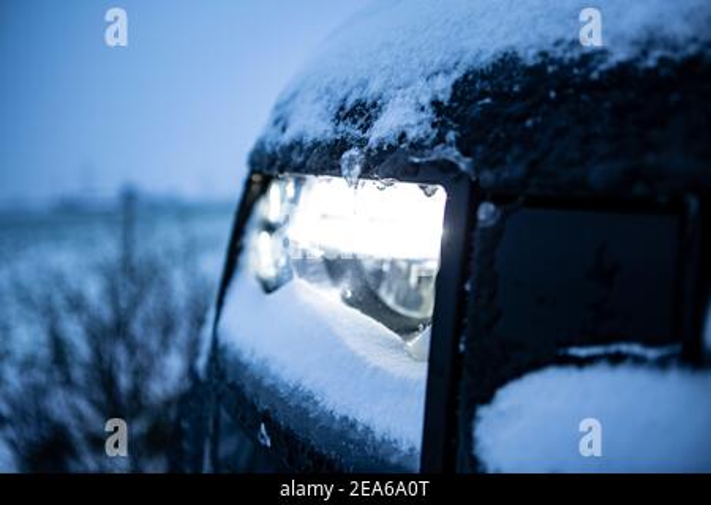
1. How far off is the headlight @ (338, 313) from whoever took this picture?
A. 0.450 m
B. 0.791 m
A
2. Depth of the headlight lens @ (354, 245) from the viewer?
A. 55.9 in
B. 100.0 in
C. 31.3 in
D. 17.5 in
D
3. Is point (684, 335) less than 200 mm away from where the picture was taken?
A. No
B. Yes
A
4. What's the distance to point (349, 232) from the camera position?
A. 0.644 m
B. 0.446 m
B
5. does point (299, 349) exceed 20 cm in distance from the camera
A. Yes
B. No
A
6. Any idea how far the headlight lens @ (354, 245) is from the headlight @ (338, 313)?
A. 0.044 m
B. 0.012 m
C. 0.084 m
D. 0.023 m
A
